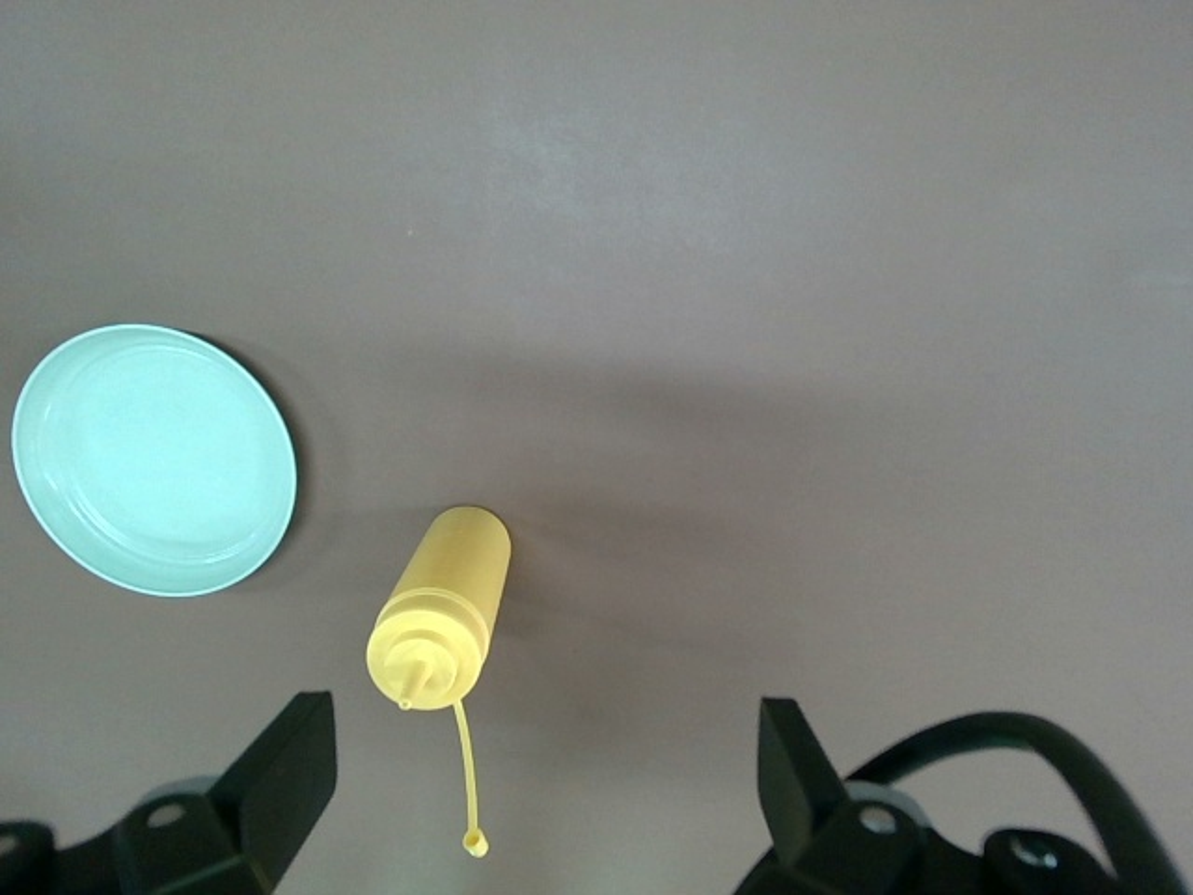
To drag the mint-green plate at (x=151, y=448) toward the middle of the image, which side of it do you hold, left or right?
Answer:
Right.
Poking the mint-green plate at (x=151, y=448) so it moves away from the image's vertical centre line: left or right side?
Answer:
Right.
